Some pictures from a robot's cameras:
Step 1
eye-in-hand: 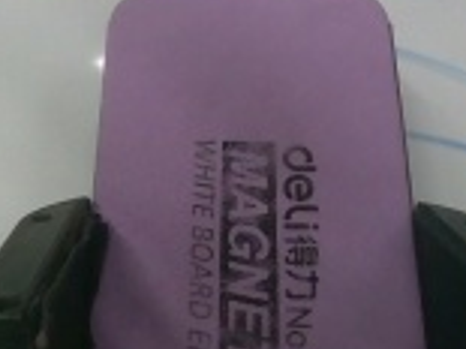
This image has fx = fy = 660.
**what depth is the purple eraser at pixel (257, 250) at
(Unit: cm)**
The depth of the purple eraser at pixel (257, 250) is 8.6 centimetres.

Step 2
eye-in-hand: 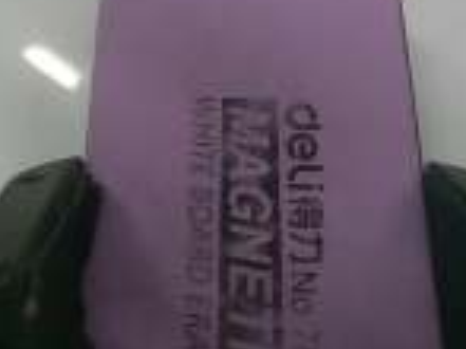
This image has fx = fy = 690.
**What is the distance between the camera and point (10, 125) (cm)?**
Point (10, 125) has a depth from the camera of 13.4 centimetres.

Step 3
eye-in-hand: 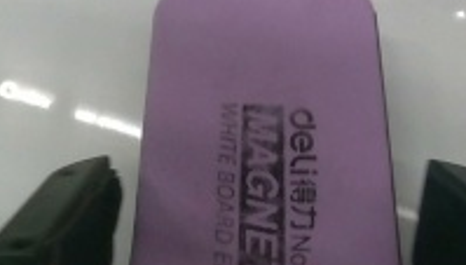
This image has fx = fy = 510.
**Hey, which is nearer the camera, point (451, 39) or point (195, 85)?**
The nearer to the camera, of point (451, 39) and point (195, 85), is point (195, 85).

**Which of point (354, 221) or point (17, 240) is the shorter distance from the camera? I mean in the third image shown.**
Of point (354, 221) and point (17, 240), the camera is closer to point (17, 240).

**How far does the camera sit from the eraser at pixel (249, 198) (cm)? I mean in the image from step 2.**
Along the camera's viewing axis, the eraser at pixel (249, 198) is 8.8 centimetres out.

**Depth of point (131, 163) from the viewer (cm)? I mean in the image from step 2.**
The depth of point (131, 163) is 8.9 centimetres.

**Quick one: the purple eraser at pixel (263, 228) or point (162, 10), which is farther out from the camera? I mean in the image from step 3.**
Of point (162, 10) and the purple eraser at pixel (263, 228), the more remote from the camera is point (162, 10).

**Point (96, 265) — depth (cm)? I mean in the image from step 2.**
The depth of point (96, 265) is 8.4 centimetres.

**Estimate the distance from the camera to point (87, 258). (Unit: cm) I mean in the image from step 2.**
The scene depth at point (87, 258) is 8.4 centimetres.

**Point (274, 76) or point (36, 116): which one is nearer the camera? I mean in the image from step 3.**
Between point (274, 76) and point (36, 116), the lens is nearest to point (274, 76).

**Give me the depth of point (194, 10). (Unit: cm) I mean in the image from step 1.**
Along the camera's viewing axis, point (194, 10) is 10.3 centimetres out.

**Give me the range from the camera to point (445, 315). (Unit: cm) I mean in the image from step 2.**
In camera coordinates, point (445, 315) has a depth of 8.4 centimetres.

